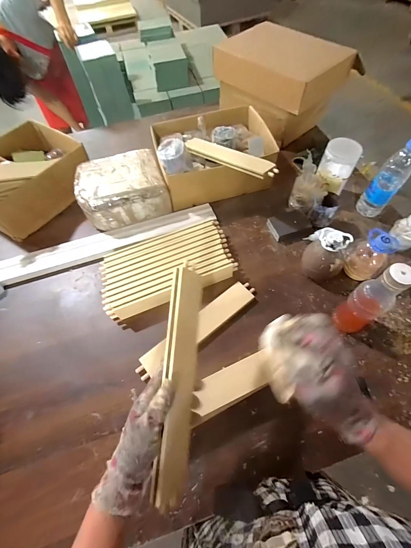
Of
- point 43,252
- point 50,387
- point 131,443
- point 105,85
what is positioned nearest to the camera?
point 131,443

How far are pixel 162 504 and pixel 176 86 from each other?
5.255 feet

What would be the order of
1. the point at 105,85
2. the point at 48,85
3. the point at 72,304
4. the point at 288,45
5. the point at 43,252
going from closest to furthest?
the point at 72,304 < the point at 43,252 < the point at 288,45 < the point at 105,85 < the point at 48,85

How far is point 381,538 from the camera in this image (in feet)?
0.669

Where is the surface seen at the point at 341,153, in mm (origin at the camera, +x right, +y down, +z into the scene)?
(343, -303, 642)

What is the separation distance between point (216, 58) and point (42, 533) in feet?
4.097

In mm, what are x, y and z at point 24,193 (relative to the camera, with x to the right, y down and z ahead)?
(-467, -206, 665)

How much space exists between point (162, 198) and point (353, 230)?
1.709 feet

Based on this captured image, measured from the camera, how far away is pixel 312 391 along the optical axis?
10.62 inches

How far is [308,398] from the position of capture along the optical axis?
27.4cm

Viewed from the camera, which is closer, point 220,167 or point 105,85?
point 220,167

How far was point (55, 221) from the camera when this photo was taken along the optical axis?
0.766 m

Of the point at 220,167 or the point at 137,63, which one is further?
the point at 137,63

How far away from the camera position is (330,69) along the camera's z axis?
2.503 feet

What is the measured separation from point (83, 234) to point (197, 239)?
13.50 inches

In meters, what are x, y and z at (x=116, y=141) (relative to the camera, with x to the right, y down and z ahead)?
(-0.348, -0.519, 1.012)

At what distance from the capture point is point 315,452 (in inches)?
17.03

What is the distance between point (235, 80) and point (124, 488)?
1025 millimetres

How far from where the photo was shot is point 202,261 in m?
0.615

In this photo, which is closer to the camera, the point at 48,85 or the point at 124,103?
the point at 124,103

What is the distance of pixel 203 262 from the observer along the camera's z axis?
0.612 meters

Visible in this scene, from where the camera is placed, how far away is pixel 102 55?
1033mm

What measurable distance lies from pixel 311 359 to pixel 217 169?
55.2 centimetres
